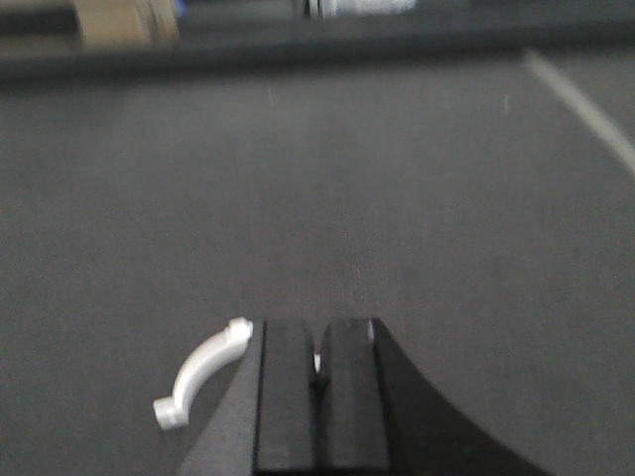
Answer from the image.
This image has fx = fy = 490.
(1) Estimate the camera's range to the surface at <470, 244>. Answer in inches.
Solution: Around 21.3 inches.
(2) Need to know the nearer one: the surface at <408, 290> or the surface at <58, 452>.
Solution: The surface at <58, 452>.
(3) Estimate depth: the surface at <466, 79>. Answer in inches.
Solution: Around 34.0 inches.
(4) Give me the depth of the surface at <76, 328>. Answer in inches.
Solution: Around 19.5 inches.
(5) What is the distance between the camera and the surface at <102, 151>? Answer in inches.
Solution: Around 30.1 inches.
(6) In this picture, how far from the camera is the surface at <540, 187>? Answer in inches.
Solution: Around 23.8 inches.
